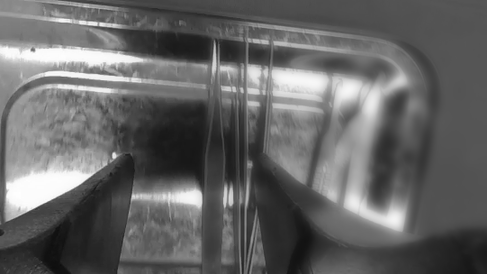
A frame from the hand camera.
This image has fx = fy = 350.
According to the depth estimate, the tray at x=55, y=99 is 163 mm from the camera.
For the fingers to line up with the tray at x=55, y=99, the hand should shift 66 mm left.
